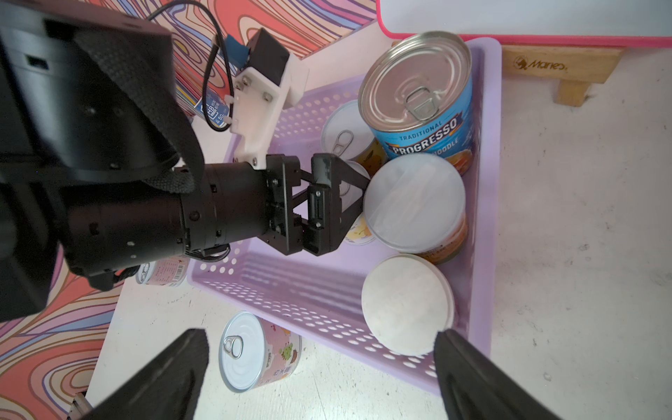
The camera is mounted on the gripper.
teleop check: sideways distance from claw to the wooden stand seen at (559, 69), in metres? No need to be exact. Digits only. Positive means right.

0.19

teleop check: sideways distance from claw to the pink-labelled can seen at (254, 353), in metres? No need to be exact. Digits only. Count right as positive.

-0.08

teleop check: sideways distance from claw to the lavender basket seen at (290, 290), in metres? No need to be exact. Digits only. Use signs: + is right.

-0.05

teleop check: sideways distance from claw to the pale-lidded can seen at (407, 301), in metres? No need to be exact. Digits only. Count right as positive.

0.06

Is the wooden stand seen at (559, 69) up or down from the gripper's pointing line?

up

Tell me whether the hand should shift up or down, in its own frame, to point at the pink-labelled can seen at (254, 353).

down

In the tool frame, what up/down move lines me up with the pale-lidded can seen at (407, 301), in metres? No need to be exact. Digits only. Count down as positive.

0.05

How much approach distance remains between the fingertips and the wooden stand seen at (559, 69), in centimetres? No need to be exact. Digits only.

16

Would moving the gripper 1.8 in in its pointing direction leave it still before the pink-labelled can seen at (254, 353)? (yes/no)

yes

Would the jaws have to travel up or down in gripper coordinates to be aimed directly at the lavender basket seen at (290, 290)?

down

